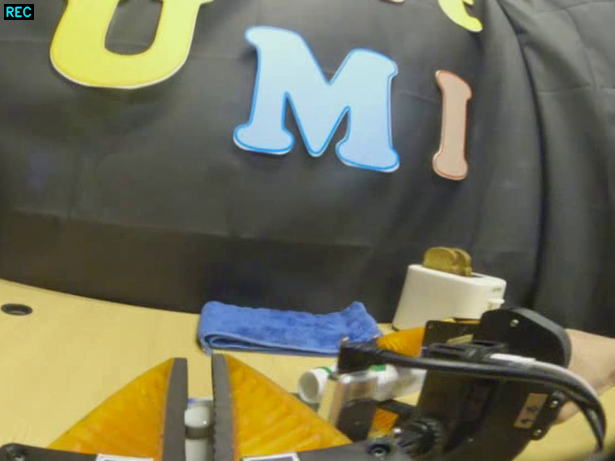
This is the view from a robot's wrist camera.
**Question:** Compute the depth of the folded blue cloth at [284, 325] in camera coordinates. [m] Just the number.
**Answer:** 0.621

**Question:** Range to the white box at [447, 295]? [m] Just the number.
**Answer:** 0.650

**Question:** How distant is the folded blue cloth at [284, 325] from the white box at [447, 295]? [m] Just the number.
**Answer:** 0.321

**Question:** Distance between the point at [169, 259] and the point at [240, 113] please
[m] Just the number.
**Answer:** 0.354

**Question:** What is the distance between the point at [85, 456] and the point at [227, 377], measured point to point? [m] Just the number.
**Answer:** 0.070

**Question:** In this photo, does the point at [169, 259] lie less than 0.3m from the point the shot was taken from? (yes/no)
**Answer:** No.

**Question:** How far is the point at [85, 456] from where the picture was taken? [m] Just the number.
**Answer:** 0.056

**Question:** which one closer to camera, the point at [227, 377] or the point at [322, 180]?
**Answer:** point at [227, 377]

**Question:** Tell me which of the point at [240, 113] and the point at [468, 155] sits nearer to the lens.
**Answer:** point at [240, 113]

